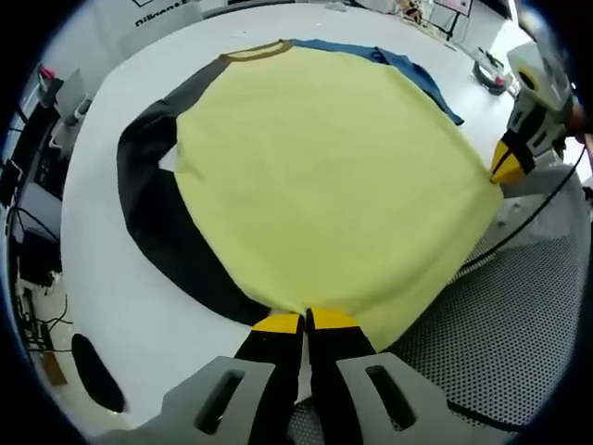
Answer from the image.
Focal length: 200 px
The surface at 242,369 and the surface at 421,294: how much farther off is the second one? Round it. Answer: around 8 centimeters
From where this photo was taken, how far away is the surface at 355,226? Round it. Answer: around 14 centimeters
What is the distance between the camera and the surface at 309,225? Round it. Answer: around 14 centimeters
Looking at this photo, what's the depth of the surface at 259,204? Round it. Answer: around 14 centimeters
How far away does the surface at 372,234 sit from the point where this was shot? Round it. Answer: around 14 centimeters
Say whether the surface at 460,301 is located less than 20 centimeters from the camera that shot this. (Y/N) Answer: Y
